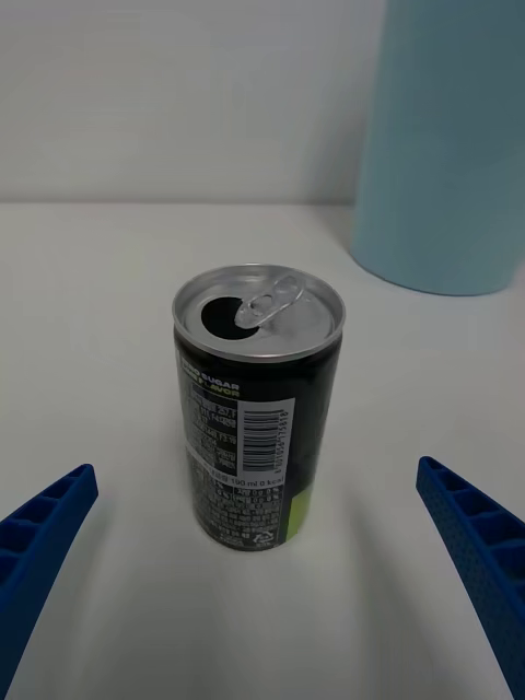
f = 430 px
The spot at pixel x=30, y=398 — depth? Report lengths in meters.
0.240 meters, roughly.

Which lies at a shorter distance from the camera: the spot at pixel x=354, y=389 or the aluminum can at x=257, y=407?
Pretty sure it's the aluminum can at x=257, y=407.

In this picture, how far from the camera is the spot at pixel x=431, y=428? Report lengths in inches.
The camera is 9.0 inches from the spot at pixel x=431, y=428.

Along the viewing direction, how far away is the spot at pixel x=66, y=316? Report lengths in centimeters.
30.8 centimeters.

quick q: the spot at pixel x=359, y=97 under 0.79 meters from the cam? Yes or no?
yes

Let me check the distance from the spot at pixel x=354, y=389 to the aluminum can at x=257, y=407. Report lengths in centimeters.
Estimated: 14.4 centimeters.

